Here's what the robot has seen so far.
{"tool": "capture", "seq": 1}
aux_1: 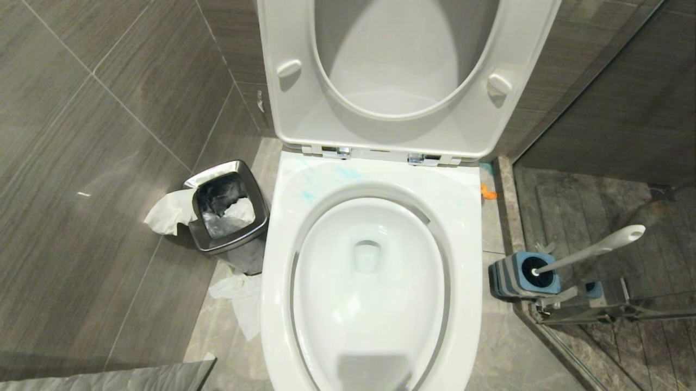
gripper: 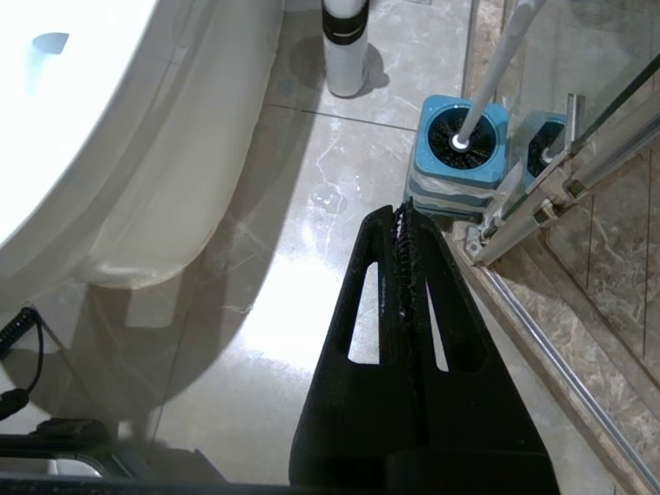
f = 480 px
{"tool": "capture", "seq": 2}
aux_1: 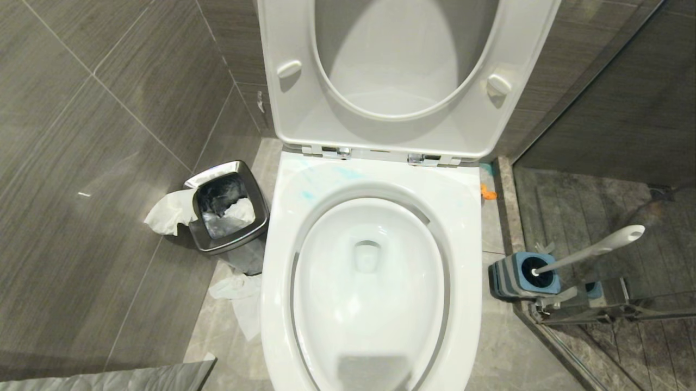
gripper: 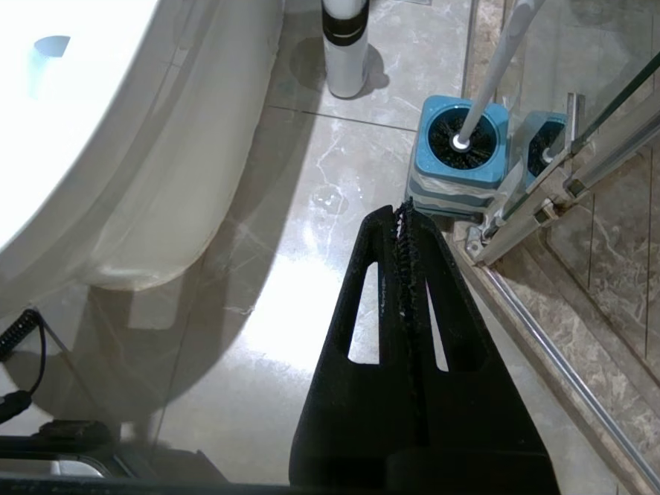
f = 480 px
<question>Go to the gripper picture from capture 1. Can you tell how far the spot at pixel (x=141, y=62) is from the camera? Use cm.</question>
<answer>32 cm</answer>
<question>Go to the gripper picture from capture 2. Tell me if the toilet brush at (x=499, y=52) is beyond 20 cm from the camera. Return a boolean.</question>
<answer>true</answer>
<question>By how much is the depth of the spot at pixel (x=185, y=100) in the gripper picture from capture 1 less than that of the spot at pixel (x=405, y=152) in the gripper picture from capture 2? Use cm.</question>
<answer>27 cm</answer>
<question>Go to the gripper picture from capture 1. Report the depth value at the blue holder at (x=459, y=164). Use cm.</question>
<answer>53 cm</answer>
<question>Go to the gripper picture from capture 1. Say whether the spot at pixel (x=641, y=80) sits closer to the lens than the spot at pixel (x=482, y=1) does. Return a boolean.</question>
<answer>true</answer>
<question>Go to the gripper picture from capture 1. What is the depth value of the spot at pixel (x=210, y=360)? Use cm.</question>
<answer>65 cm</answer>
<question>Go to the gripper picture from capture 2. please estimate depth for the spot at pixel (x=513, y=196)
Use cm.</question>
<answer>49 cm</answer>
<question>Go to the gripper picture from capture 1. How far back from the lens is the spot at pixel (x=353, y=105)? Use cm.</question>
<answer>72 cm</answer>
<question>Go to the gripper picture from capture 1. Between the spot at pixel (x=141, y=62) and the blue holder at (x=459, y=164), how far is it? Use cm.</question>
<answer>34 cm</answer>
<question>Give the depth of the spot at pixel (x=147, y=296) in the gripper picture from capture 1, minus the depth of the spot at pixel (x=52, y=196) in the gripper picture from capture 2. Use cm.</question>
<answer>39 cm</answer>
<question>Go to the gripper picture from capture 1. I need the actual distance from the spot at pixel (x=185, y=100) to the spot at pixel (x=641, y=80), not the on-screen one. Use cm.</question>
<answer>35 cm</answer>
